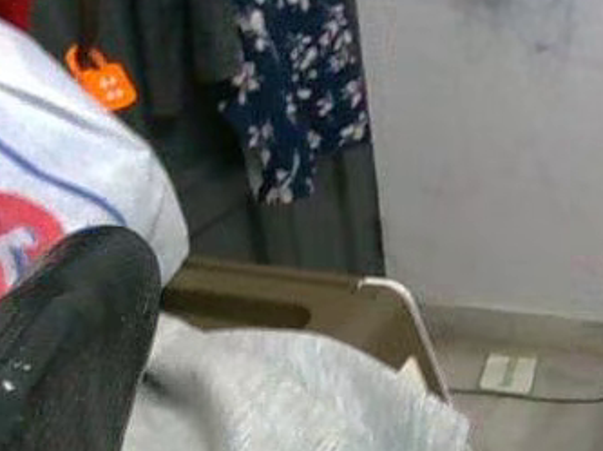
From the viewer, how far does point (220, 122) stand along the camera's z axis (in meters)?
1.06

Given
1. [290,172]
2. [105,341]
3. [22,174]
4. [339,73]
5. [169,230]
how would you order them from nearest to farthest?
[105,341], [22,174], [169,230], [290,172], [339,73]

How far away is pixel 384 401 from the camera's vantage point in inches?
11.88

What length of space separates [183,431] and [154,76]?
2.340ft

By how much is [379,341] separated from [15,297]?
0.991ft

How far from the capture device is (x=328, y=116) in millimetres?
1209

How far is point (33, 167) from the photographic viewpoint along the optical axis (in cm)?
36.0

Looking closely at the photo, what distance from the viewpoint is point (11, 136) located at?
362 mm

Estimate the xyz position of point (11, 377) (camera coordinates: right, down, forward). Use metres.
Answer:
(-0.025, 0.013, 0.066)

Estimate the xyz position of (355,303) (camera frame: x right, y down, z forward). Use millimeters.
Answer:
(29, 41, 388)

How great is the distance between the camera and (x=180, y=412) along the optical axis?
10.38 inches

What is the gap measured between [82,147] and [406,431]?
8.84 inches

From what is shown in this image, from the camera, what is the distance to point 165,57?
911 millimetres

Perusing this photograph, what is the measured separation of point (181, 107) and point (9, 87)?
0.60m

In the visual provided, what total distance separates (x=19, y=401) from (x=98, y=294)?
19mm

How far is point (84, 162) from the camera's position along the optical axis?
38.8 centimetres

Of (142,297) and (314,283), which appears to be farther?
(314,283)

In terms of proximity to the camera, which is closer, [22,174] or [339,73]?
[22,174]

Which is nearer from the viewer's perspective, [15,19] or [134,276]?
[134,276]

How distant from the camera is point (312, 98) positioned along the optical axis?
1.19 meters

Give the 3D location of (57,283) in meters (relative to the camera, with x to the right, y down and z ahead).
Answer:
(-0.026, 0.006, 0.080)

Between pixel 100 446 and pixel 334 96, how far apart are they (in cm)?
114.8

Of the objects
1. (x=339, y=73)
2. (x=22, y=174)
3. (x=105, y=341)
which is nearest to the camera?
(x=105, y=341)
